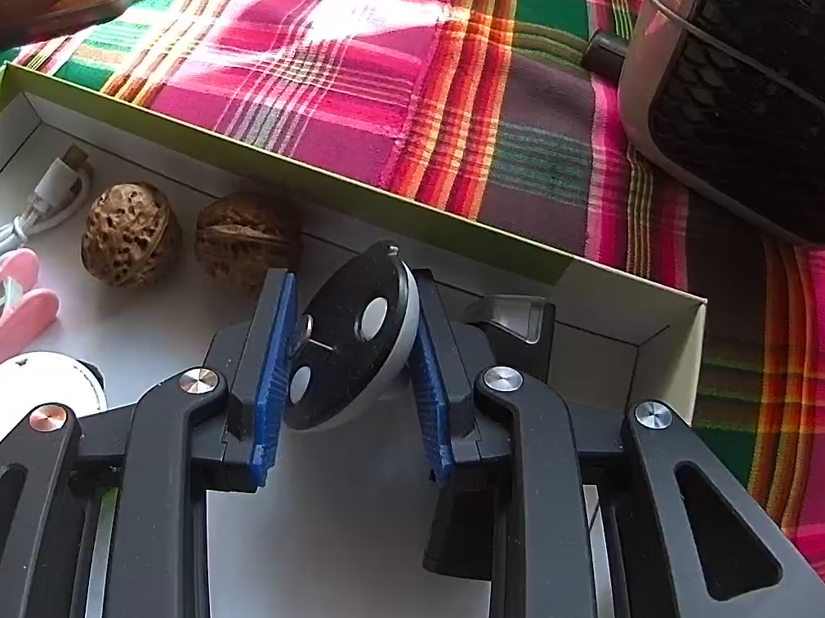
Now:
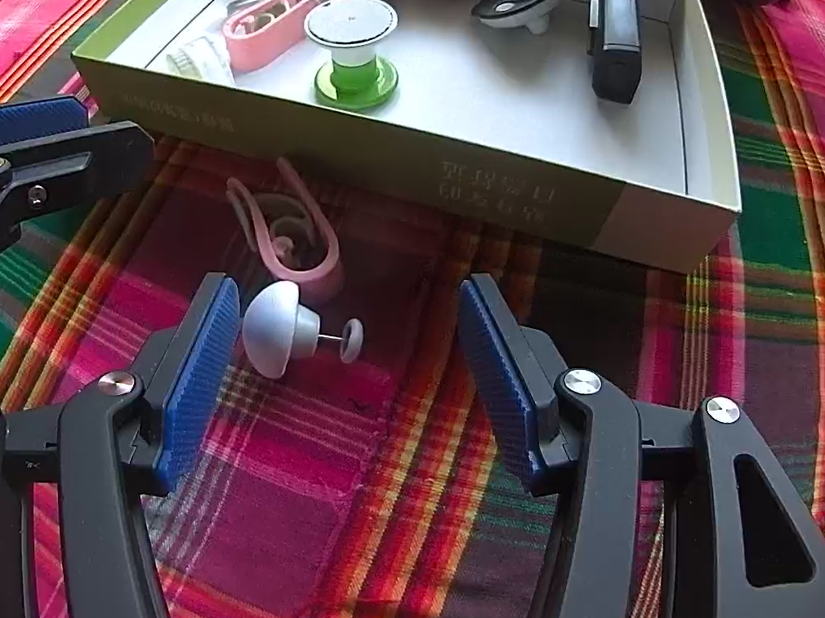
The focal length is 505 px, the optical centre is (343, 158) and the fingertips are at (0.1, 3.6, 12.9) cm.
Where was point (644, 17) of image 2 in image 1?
[593, 338]
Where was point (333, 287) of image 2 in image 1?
out of view
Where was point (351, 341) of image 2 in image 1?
out of view
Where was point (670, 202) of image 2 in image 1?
out of view
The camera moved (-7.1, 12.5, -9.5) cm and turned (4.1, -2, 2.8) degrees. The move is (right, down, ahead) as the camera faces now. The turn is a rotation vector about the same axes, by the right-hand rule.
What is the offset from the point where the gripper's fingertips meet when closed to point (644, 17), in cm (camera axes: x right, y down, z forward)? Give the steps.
Same point in image 1: (593, 338)
Lens distortion: too large to triangulate
Depth by eye ≈ 21.2 cm
Right of the camera ≈ 15.0 cm
Down from the camera ≈ -7.0 cm
From the fingertips = (right, down, depth) - fingertips = (15.0, -7.0, 21.2) - (0.1, 3.6, 12.9) = (14.9, -10.6, 8.3) cm
Is that point where the fingertips would close? no
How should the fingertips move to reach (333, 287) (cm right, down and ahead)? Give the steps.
Same point in image 1: out of view, so can't triangulate
Depth by eye ≈ 13.6 cm
Right of the camera = (x - centre x) · depth / focal length = (333 - 343) · 13.6 / 505 = -0.3 cm
Down from the camera = (y - centre y) · depth / focal length = (287 - 158) · 13.6 / 505 = 3.5 cm
From the fingertips = (right, down, depth) - fingertips = (-0.3, 3.5, 13.6) - (0.1, 3.6, 12.9) = (-0.4, -0.1, 0.7) cm
Is that point where the fingertips would close? maybe
